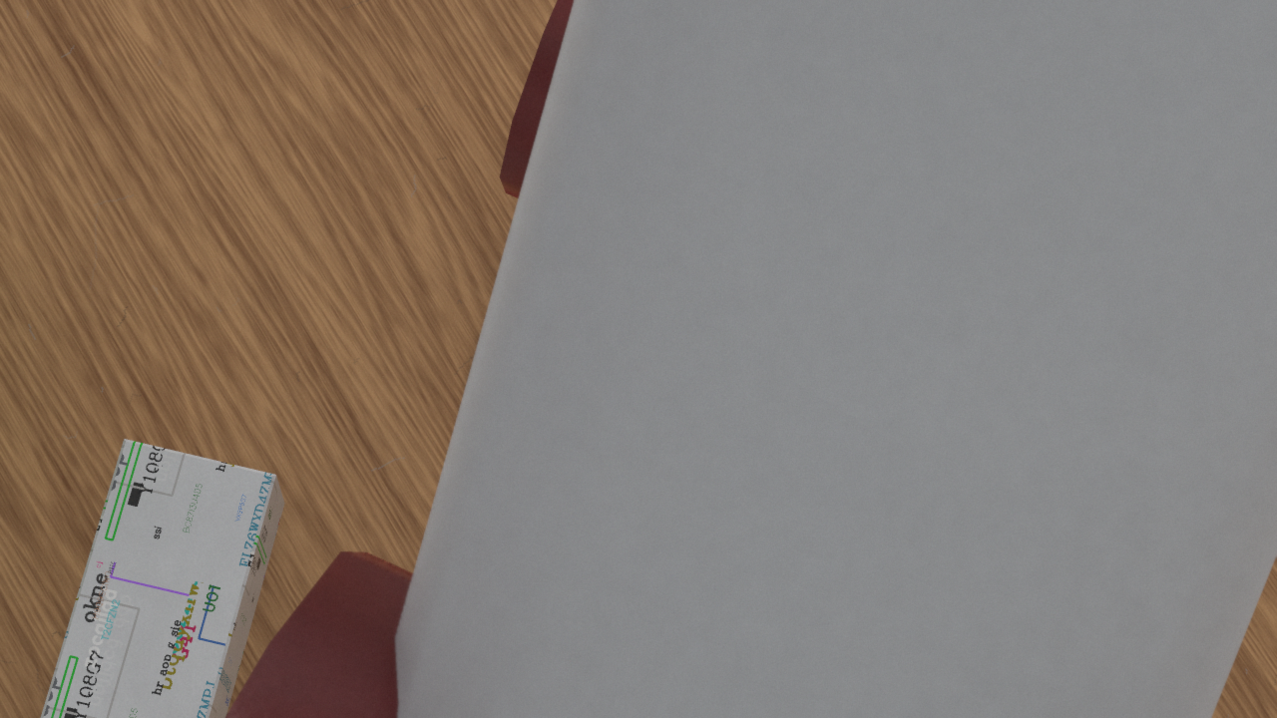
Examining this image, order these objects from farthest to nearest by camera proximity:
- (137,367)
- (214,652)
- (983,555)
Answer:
(137,367) → (214,652) → (983,555)

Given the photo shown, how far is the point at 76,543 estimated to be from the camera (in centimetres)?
65.6

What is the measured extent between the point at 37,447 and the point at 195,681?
0.320ft

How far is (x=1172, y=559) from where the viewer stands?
0.18m

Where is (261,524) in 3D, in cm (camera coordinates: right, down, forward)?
(-10.3, 4.5, 62.5)

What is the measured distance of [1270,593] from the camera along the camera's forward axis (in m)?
0.68

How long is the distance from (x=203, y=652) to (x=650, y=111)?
0.46 m

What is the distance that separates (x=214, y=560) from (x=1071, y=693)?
0.46m

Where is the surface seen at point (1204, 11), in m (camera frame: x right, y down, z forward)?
(0.041, -0.025, 0.165)

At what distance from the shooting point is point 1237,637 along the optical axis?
0.653 ft

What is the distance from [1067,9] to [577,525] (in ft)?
0.19

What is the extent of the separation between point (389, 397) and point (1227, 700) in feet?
0.86

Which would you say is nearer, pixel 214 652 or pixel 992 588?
pixel 992 588

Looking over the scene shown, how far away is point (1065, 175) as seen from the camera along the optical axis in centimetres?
16.9

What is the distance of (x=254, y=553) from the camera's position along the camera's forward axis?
62.4 cm

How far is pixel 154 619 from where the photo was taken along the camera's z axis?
61.5 centimetres

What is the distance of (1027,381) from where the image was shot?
0.17m

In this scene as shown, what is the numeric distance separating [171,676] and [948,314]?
0.47 metres

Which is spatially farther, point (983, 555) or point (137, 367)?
point (137, 367)

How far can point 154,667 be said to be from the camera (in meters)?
0.61

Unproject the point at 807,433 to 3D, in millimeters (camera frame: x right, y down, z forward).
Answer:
(13, 6, 176)

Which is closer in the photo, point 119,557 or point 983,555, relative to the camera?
point 983,555

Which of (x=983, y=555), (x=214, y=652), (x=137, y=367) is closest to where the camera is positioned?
(x=983, y=555)
